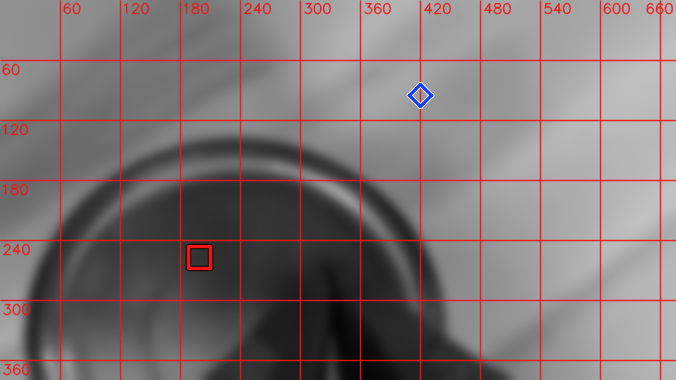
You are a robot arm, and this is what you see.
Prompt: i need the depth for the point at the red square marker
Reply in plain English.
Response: Around 4.7 inches.

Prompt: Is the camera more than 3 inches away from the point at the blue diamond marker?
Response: yes

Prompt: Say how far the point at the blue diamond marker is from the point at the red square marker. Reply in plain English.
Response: I get 2.6 inches.

